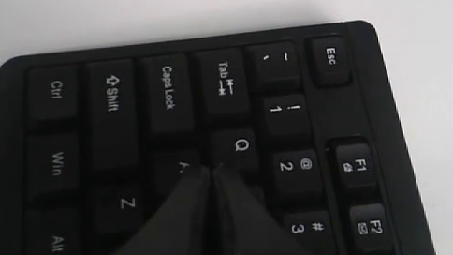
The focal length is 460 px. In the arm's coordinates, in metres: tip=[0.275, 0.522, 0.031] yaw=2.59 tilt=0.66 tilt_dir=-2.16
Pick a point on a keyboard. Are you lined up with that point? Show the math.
Keyboard: at (57, 90)
Spot straight below the gripper: (203, 226)
Offset right in the picture ~ -0.049 m
Offset up in the picture ~ 0.041 m
Picture right, in the arm's axes = (cos(yaw), sin(yaw)) = (cos(2.59), sin(2.59)) = (-0.852, 0.524)
Picture up, in the arm's axes = (-sin(yaw), cos(yaw)) = (-0.524, -0.852)
Move = offset right * picture right + offset up * picture up = -0.049 * (-0.852, 0.524) + 0.041 * (-0.524, -0.852) = (0.020, -0.061) m
New position = tip + move = (0.275, 0.522) + (0.020, -0.061) = (0.295, 0.461) m
Distance to move = sqrt(0.020**2 + (-0.061)**2) = 0.064 m
Lined up (within 0.02 m)? 0.064 >= 0.02, so no
